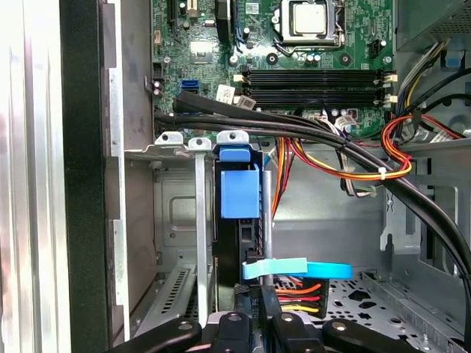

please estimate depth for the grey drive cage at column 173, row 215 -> 31.2 cm
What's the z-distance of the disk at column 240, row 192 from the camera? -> 16.0 cm
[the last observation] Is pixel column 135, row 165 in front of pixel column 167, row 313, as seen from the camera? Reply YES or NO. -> NO
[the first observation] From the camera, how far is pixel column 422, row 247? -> 30.3 cm
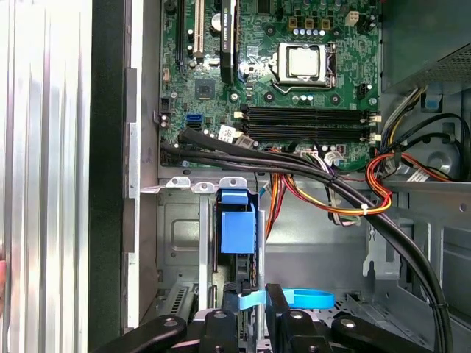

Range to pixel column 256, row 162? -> 25.1 cm
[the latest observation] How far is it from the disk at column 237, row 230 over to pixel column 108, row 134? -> 9.4 cm
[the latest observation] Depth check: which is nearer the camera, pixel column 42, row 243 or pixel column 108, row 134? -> pixel column 108, row 134
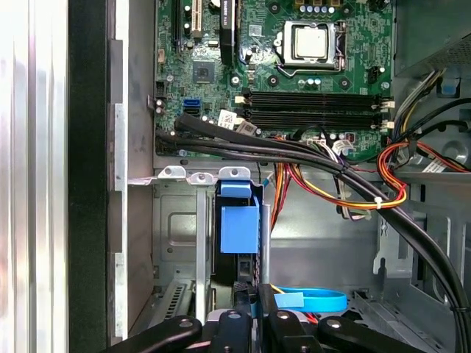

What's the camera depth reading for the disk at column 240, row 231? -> 16.1 cm
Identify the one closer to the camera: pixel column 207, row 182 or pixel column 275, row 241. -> pixel column 207, row 182
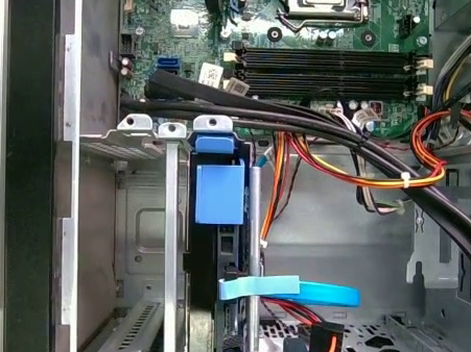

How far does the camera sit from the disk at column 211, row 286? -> 18.5 cm
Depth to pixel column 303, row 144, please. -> 26.7 cm
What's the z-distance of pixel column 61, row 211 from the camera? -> 16.9 cm
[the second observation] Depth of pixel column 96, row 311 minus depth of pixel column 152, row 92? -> -12.1 cm
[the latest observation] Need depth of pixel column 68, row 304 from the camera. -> 16.8 cm
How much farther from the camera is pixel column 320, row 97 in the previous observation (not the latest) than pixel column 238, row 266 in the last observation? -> 10.6 cm
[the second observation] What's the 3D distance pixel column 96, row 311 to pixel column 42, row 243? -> 22.3 cm
